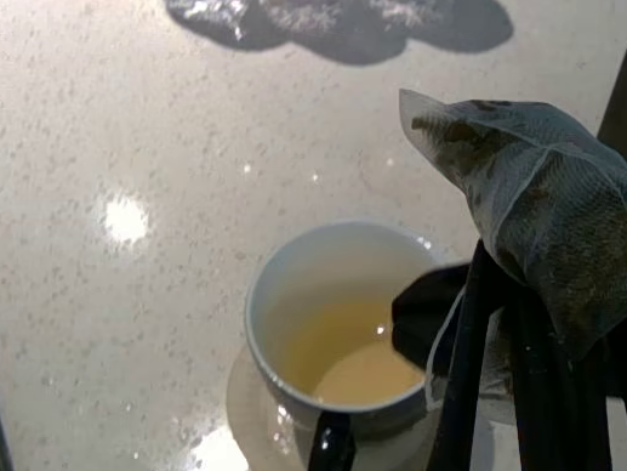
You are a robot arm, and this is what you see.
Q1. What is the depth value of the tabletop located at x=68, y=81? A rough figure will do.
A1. Approximately 0.54m

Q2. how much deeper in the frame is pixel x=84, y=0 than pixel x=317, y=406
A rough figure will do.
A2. Approximately 0.26m

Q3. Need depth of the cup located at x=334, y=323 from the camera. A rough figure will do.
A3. Approximately 0.40m

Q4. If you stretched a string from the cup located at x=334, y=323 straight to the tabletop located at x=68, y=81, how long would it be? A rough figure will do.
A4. Approximately 0.25m

